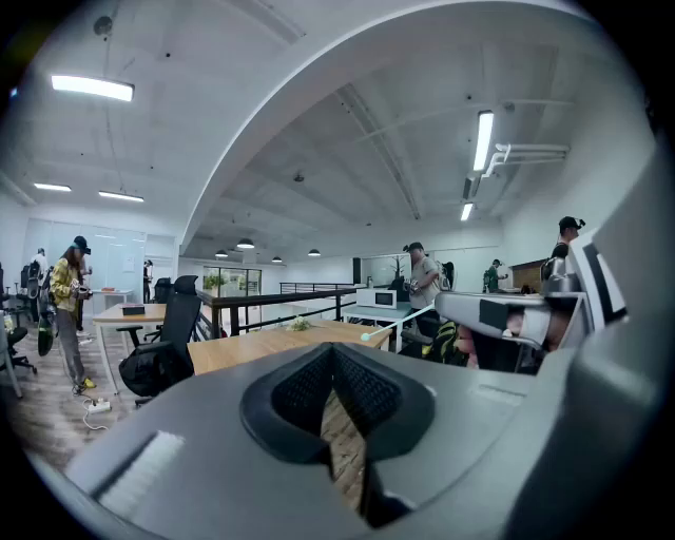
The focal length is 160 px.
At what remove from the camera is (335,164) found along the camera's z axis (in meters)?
3.103

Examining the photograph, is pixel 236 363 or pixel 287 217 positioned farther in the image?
pixel 287 217

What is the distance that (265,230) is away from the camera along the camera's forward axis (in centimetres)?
642.4

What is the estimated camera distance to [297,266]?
7555 millimetres

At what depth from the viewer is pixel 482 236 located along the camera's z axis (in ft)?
14.102

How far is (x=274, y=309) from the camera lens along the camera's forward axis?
26.526ft

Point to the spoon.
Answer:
[366,336]

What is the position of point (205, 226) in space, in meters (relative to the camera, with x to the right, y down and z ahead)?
(-5.086, -1.650, 5.066)

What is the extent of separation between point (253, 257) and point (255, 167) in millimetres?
4460

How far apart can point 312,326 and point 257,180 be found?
387.9 cm

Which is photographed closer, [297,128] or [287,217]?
[297,128]

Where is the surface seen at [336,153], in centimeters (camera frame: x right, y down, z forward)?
(2.5, -230.7, 277.4)

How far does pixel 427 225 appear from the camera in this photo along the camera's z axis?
17.556ft

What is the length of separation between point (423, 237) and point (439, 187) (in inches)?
90.50

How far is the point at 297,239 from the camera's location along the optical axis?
7717 mm

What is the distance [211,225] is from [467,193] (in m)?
7.885

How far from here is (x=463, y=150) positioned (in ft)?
6.769

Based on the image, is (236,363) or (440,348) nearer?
(236,363)
